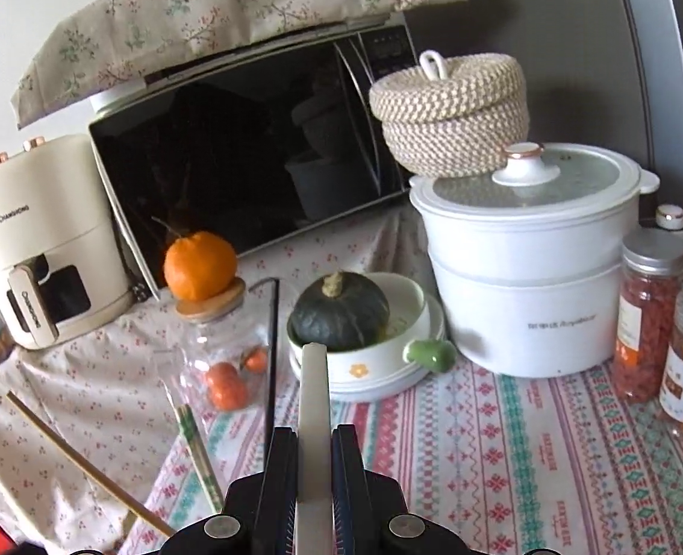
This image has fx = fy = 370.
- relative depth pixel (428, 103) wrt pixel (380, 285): -12.7 centimeters
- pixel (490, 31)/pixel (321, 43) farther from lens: pixel (490, 31)
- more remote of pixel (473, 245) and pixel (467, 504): pixel (473, 245)
